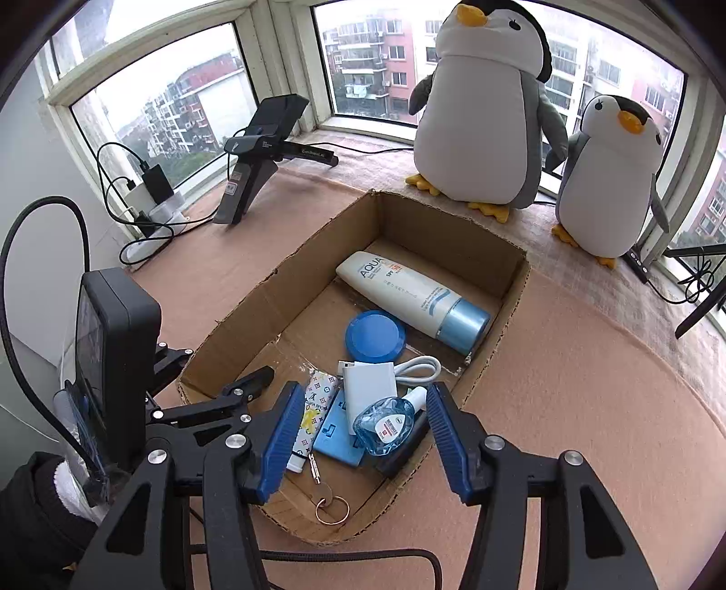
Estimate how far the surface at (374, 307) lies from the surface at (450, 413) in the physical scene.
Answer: 16.9 cm
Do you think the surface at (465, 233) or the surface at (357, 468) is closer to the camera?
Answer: The surface at (357, 468)
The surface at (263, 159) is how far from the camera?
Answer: 34.4 cm
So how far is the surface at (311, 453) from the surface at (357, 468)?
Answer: 3.6 cm
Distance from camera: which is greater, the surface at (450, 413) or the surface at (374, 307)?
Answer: The surface at (374, 307)
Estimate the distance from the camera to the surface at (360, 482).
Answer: 17.8 cm
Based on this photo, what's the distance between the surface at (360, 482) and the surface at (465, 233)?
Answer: 22.0 cm
